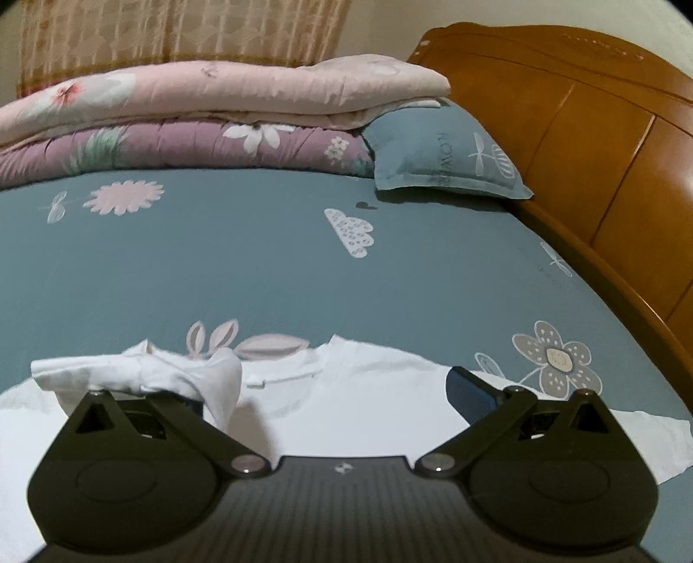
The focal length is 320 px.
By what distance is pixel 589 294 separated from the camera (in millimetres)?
542

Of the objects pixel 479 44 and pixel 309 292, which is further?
pixel 479 44

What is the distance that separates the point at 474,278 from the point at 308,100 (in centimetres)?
49.3

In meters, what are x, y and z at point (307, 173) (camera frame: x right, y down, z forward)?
(-0.079, -0.256, 0.655)

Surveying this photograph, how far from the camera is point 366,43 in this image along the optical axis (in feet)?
5.697

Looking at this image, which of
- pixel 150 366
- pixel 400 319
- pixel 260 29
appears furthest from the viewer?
pixel 260 29

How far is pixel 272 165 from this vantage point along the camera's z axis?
0.633 meters

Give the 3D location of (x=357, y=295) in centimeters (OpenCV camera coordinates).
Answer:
(1.5, 0.3, 37.9)

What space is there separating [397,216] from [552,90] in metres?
0.640

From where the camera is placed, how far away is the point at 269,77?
549mm

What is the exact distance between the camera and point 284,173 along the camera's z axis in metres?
0.633

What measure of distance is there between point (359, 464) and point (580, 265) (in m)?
0.768

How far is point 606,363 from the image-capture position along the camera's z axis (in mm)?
383

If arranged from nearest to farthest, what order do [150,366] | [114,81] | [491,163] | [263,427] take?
[150,366]
[263,427]
[114,81]
[491,163]

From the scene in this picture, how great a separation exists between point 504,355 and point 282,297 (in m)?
0.272

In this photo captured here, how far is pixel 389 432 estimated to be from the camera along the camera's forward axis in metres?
0.246

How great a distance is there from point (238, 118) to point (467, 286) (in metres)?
0.559

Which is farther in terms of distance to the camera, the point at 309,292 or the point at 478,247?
the point at 478,247

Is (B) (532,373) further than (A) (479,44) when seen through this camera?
No

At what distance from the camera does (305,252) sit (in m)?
0.422

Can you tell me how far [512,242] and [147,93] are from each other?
2.703ft

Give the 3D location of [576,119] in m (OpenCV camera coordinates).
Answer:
(0.588, -0.441, 0.570)

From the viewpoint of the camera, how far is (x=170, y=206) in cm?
44.6
